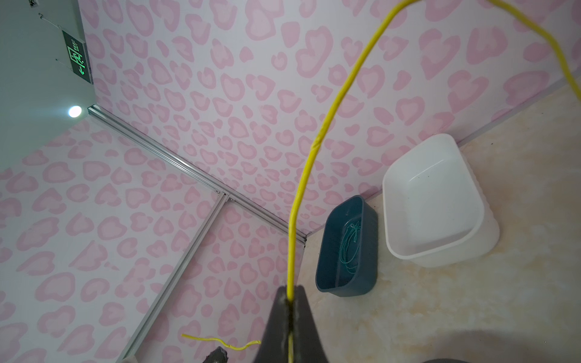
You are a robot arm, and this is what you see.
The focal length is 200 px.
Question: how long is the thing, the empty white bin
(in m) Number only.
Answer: 0.242

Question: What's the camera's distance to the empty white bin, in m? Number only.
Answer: 0.427

